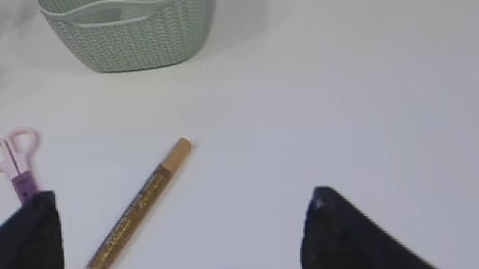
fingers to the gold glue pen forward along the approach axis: 9 inches
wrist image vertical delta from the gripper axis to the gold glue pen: down by 7 inches
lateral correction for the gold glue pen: left
